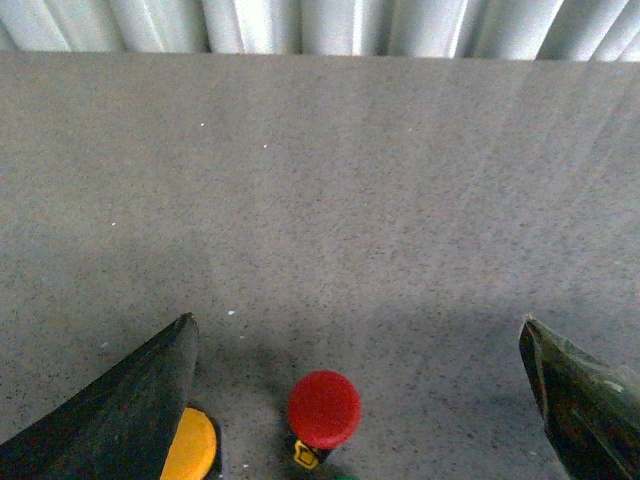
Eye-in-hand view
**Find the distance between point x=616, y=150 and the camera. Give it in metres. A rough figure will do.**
0.46

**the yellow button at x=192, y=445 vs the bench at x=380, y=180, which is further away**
bench

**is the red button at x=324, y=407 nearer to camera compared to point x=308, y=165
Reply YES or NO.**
YES

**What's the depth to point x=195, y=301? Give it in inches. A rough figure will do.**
12

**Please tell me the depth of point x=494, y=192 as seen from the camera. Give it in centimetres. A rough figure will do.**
41

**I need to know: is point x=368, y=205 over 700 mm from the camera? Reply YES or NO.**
NO

